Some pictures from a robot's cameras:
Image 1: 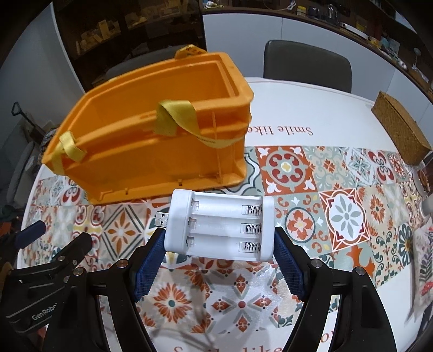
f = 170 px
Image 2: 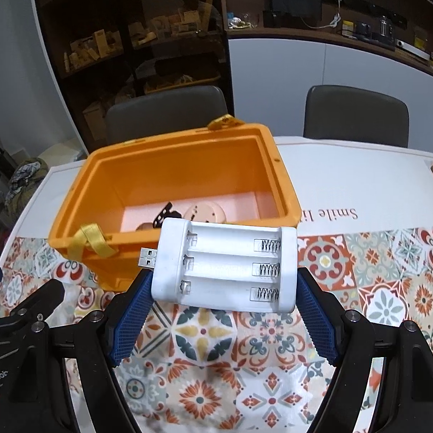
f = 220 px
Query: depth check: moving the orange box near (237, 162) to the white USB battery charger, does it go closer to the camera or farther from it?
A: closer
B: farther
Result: A
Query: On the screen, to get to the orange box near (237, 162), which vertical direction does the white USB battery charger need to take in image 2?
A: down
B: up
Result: B
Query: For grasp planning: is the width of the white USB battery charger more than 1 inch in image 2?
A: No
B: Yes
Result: B
